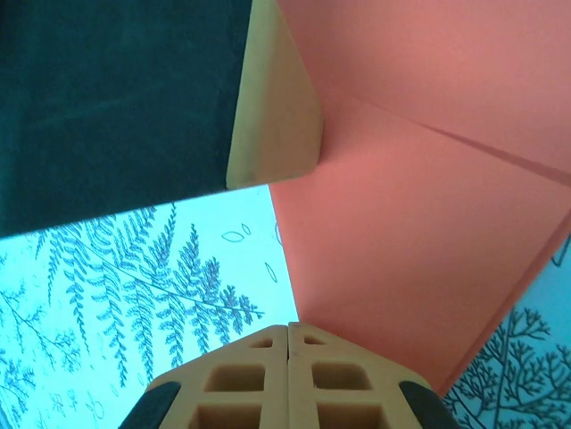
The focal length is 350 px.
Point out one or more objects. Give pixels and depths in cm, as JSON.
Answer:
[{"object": "creased paper", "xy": [419, 223], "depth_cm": 8.1}]

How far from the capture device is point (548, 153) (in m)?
0.07

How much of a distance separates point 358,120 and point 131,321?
123 millimetres

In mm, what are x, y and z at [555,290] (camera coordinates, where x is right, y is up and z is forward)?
(52, -15, 68)

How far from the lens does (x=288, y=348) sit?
0.252 feet

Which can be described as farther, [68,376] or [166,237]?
[68,376]

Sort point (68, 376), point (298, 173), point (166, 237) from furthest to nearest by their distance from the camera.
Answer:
1. point (68, 376)
2. point (166, 237)
3. point (298, 173)

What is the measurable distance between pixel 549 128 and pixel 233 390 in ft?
0.27

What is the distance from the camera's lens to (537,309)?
0.07 m

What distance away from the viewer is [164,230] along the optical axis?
5.23 inches

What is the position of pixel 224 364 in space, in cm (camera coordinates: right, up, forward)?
(-1.3, -3.1, 7.1)

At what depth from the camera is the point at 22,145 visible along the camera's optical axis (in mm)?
46

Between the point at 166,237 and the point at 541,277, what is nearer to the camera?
the point at 541,277

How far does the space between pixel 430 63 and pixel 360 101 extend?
1.8 cm

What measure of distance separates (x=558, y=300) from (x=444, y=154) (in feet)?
0.12

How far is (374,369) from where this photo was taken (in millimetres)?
68

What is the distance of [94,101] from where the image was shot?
0.161ft

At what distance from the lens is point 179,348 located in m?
0.13
